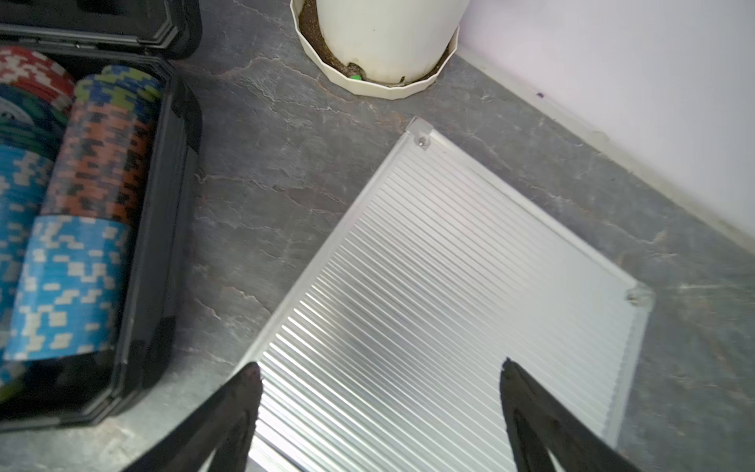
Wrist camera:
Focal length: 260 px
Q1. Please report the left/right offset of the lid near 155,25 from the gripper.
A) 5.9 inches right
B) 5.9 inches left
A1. B) 5.9 inches left

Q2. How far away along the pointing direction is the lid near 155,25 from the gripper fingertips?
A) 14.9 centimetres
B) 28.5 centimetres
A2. A) 14.9 centimetres

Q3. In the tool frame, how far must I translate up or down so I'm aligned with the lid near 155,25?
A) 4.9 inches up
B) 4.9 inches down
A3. A) 4.9 inches up

